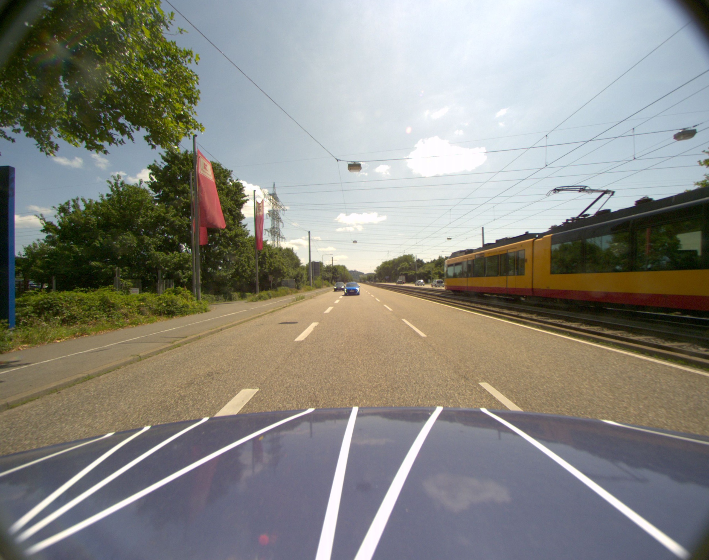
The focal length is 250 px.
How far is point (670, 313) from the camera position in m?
7.12

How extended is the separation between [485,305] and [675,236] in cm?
757

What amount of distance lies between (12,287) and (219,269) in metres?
17.1

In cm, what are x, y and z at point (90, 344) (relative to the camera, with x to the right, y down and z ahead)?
(-755, 175, 709)

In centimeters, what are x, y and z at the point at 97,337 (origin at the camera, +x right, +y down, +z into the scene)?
(-818, 174, 787)

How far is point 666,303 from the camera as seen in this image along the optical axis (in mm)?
6898

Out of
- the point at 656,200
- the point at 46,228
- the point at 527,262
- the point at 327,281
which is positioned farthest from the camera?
the point at 327,281

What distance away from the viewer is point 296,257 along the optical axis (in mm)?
59172

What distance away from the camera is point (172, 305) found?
11.6 metres

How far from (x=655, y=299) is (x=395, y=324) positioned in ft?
24.6

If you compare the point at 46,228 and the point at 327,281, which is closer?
the point at 46,228

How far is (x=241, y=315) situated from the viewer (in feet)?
40.8

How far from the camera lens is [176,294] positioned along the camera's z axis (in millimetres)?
12931

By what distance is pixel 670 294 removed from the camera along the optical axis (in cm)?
681

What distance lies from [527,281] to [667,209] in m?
5.76

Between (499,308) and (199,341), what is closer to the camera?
(199,341)

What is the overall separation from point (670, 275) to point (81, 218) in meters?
30.1

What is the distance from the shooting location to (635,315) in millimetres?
9528

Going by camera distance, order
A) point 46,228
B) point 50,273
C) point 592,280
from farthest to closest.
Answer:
1. point 46,228
2. point 50,273
3. point 592,280

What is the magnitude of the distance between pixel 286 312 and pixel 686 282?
590 inches

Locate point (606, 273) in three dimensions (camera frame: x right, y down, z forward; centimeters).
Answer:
(875, -34, 869)

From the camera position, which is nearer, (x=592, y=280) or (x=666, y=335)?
(x=666, y=335)

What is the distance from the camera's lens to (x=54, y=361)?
552 centimetres
